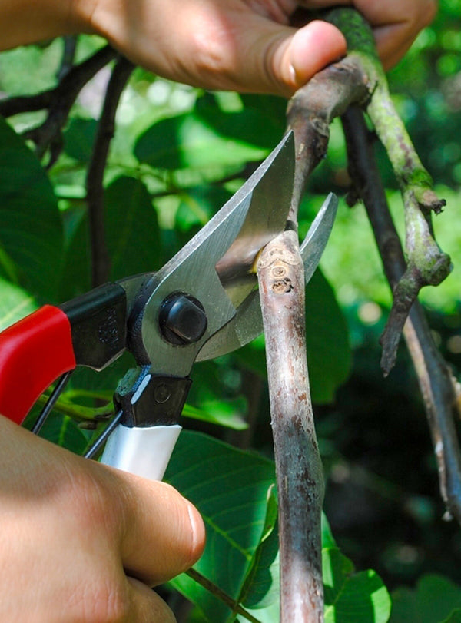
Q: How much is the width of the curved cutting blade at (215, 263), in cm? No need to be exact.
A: about 2 cm
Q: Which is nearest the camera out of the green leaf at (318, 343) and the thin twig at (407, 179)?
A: the thin twig
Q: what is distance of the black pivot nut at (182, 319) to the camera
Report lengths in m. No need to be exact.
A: about 0.31 m
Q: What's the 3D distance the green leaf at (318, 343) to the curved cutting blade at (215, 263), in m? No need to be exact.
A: about 0.16 m
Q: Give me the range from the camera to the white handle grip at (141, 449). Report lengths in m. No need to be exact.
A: about 0.30 m
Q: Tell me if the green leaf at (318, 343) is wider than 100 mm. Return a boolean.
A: false
